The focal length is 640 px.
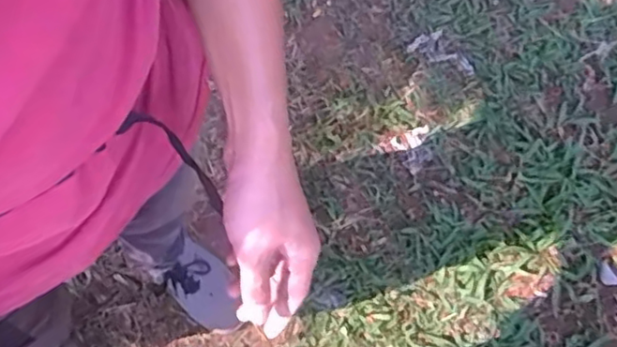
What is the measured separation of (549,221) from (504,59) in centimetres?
36.1

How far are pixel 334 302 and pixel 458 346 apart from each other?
9.56 inches

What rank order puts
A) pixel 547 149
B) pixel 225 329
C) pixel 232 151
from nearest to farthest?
pixel 232 151
pixel 225 329
pixel 547 149

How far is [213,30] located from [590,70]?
45.92 inches

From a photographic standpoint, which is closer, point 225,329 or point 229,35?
point 229,35

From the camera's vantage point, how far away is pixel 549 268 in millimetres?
1242

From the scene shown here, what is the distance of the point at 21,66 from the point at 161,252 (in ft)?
2.698

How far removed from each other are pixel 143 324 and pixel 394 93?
0.701 m

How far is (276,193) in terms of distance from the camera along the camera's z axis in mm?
445

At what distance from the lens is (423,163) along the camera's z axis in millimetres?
1329

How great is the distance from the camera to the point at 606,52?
1378mm

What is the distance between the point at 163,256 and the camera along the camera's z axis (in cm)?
106.6

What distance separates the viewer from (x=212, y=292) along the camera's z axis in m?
1.208

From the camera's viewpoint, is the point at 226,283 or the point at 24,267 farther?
the point at 226,283

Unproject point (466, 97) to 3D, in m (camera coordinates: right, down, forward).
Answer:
(0.332, -0.162, 1.369)

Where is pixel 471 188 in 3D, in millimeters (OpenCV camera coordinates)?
(326, 29, 1306)

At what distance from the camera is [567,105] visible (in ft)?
4.449

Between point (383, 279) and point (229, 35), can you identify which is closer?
point (229, 35)

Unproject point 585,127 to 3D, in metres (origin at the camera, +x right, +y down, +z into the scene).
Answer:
(0.565, -0.095, 1.336)

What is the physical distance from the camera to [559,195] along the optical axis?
128.3 centimetres

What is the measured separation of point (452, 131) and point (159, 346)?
2.391 feet

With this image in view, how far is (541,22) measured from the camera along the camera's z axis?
1.408 m

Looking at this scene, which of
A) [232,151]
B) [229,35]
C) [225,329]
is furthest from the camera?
[225,329]
